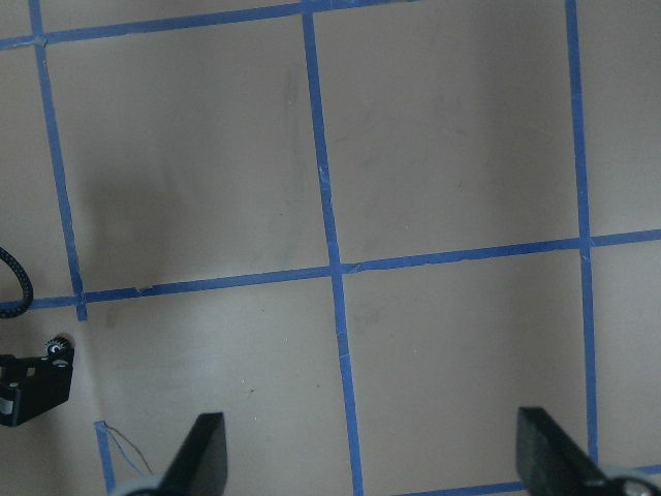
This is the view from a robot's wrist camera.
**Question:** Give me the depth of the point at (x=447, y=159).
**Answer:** Around 44.4 cm.

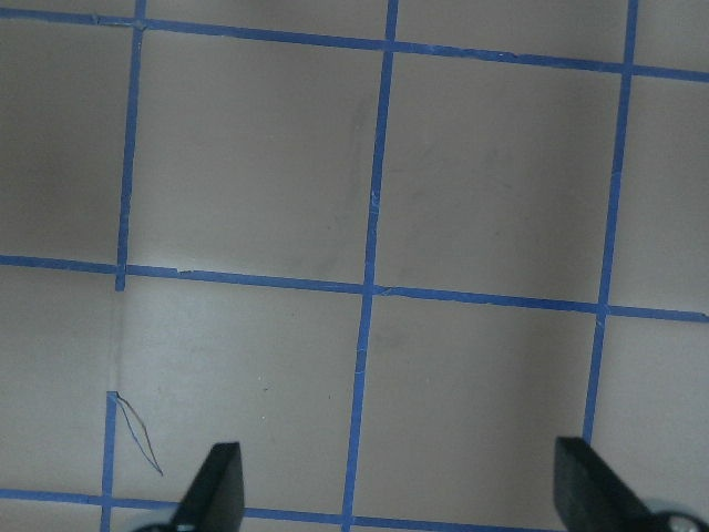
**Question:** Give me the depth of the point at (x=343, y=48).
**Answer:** Around 49.8 cm.

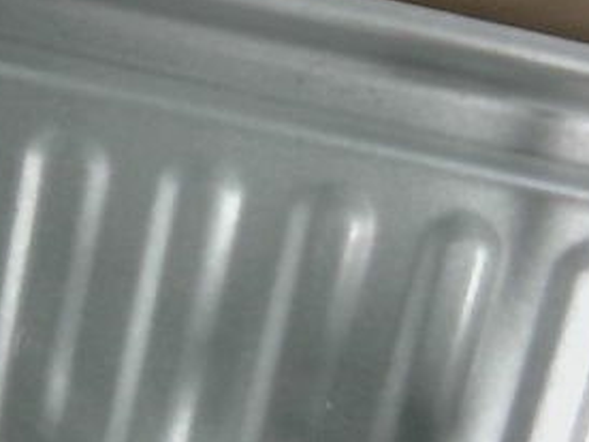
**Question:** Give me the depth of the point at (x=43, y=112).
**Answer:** Around 14.5 cm.

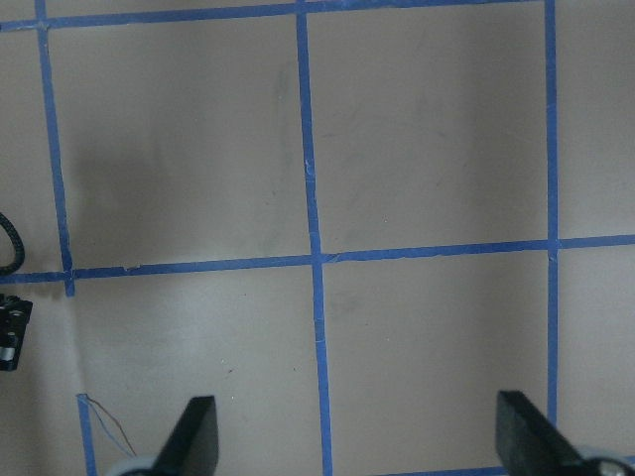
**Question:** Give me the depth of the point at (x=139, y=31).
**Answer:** Around 43.0 cm.

